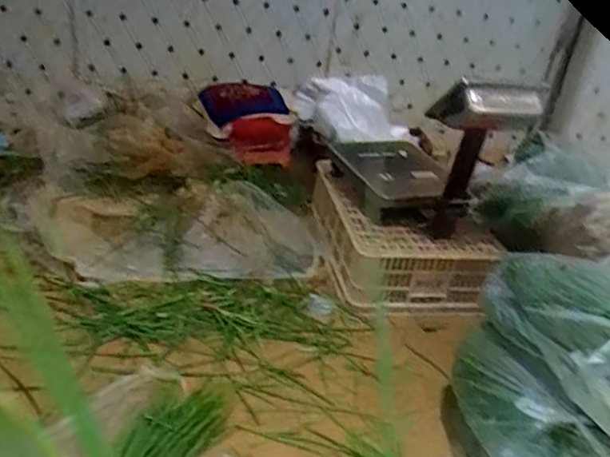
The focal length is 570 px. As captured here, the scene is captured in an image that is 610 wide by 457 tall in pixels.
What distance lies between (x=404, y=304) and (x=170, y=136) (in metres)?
1.03

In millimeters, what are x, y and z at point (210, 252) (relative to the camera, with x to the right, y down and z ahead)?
(-259, 65, 1559)

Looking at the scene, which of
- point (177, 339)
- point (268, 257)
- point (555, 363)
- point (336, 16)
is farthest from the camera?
point (336, 16)

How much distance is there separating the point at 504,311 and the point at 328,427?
0.39 m

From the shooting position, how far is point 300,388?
1.14 metres

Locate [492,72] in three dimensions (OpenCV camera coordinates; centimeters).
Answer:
(73.1, -61.1, 222.0)

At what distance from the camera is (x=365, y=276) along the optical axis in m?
1.32

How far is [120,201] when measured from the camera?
1588 mm

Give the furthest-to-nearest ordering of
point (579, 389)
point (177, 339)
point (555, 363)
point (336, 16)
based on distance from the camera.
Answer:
point (336, 16) → point (177, 339) → point (555, 363) → point (579, 389)

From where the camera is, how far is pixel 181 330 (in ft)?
4.02

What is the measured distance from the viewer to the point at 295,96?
7.012 ft

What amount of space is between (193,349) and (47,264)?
19.05 inches

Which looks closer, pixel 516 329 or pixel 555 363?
pixel 555 363

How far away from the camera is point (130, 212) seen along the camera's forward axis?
63.16 inches

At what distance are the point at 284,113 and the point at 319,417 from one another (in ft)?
3.81

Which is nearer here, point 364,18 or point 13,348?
point 13,348

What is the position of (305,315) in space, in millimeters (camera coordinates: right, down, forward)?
(2, 199, 1301)

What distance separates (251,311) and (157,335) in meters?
0.21

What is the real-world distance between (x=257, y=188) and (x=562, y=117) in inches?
51.96

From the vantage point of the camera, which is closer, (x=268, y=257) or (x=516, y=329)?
(x=516, y=329)

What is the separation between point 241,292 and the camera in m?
1.36

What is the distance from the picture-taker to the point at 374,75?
217.0 centimetres

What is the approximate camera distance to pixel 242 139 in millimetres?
1908
